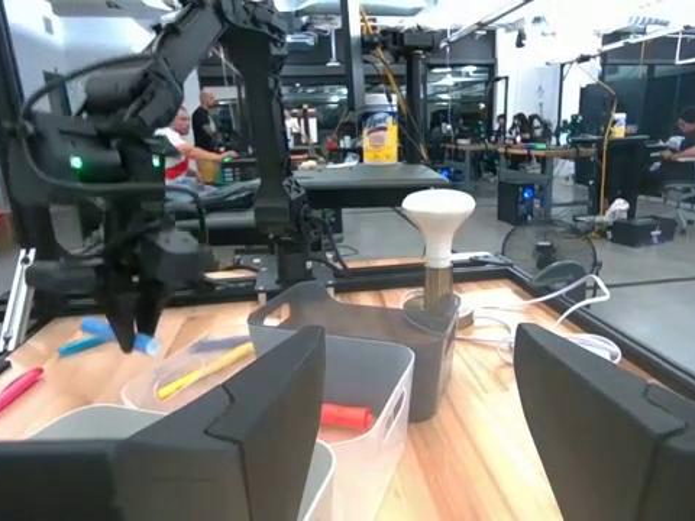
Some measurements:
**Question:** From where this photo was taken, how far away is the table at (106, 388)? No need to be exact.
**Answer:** 0.5 meters.

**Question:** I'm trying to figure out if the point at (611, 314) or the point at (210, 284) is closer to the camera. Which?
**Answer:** The point at (210, 284).

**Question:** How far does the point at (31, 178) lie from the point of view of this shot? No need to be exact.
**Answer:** 0.4 meters.

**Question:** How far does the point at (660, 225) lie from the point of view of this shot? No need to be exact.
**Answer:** 4.0 meters.

